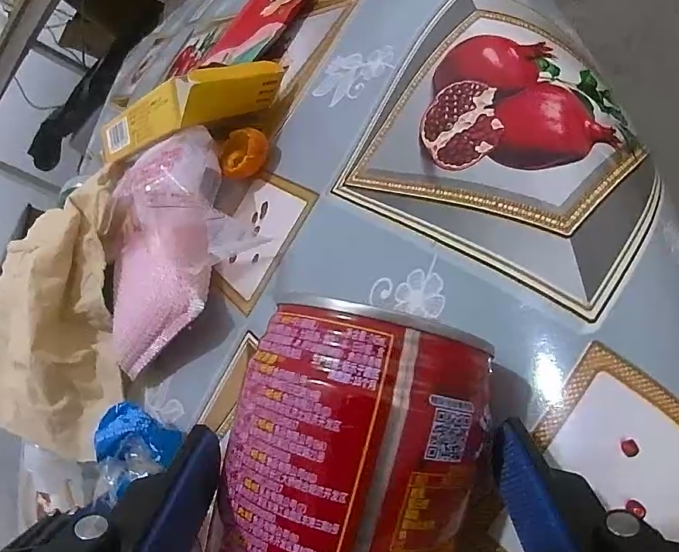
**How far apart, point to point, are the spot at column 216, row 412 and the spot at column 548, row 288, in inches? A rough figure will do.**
The real-world distance between the spot at column 216, row 412 and the spot at column 548, row 288 is approximately 6 inches.

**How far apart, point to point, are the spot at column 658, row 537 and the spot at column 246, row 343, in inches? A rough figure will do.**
The real-world distance between the spot at column 658, row 537 and the spot at column 246, row 343 is approximately 7 inches.

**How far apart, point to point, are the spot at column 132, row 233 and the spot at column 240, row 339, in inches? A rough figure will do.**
The real-world distance between the spot at column 132, row 233 and the spot at column 240, row 339 is approximately 4 inches.

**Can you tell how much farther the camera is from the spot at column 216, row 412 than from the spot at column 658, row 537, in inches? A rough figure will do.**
The spot at column 216, row 412 sits deeper in the scene than the spot at column 658, row 537, by 6 inches.

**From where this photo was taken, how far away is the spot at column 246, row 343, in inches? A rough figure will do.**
The spot at column 246, row 343 has a depth from the camera of 9 inches.

